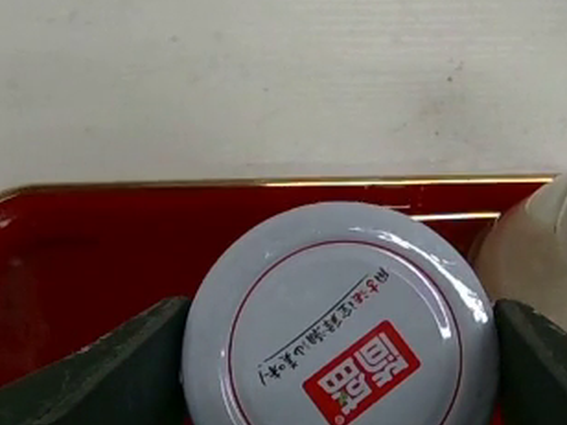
is the point at (455, 240) more distant from the lens than the point at (332, 392)
Yes.
What's the distance from my viewpoint to the point at (232, 87) (cm)? Tell me briefly.
The depth of the point at (232, 87) is 26.6 cm.
What distance separates the point at (232, 87) from the point at (308, 113) (cm)? Tell me briefly.
The estimated distance from the point at (308, 113) to the point at (232, 87) is 2.9 cm.
What's the range from the camera to the point at (157, 208) (cm)? Tell me briefly.
The point at (157, 208) sits 24.4 cm from the camera.
